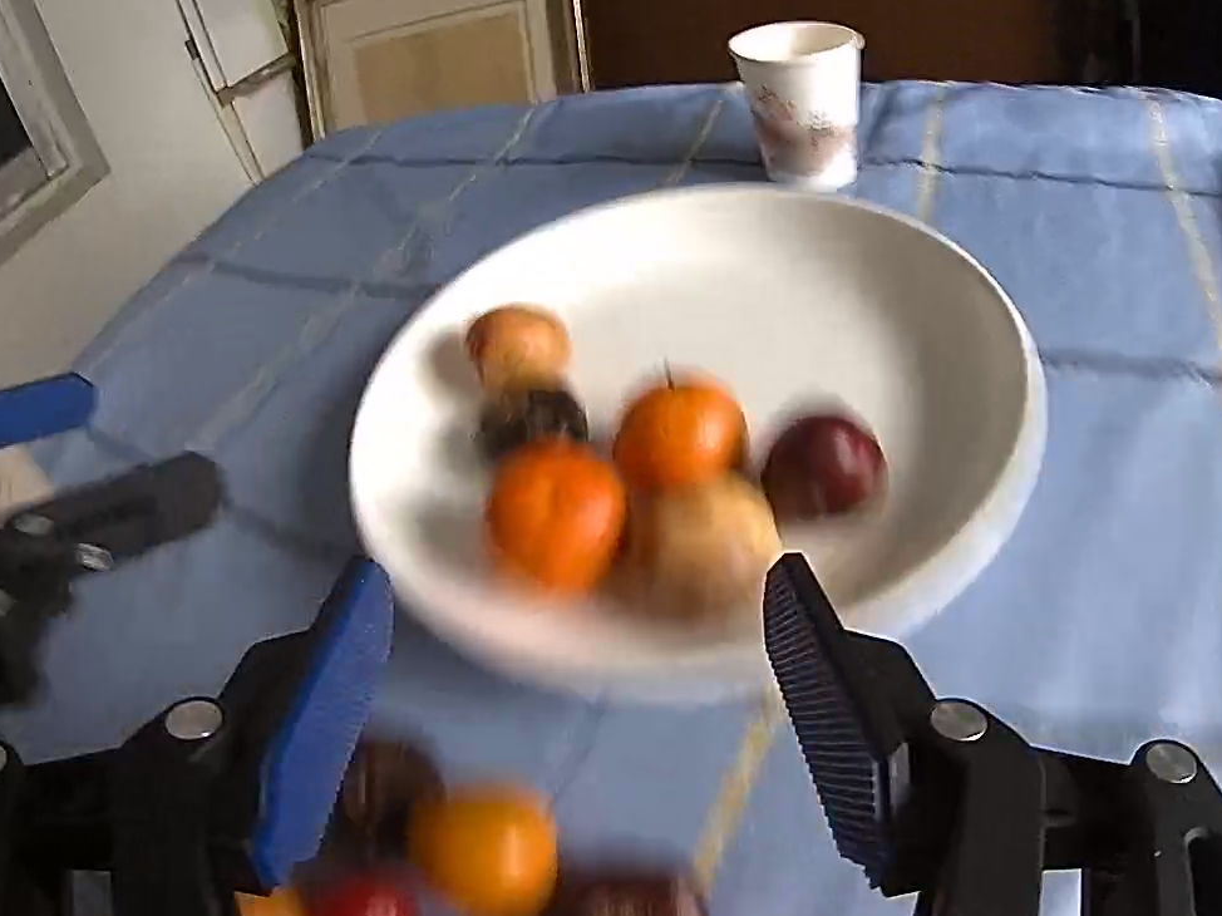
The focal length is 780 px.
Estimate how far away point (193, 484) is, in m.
0.16
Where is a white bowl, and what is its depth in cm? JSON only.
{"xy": [809, 303], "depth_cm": 33.7}
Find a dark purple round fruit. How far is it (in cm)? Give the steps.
Position in the image: (823, 467)
Edges: (815, 414), (829, 515)
Size in pixels = sqrt((829 - 815)^2 + (515 - 414)^2) = 102 px
Actual size: about 3.1 cm
Depth = focal length * actual size / size in pixels = 780 * 3.1 / 102 = 23.7 cm
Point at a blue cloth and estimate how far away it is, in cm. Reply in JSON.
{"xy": [1192, 291], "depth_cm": 28.4}
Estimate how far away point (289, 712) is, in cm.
7.8
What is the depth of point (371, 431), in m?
0.30
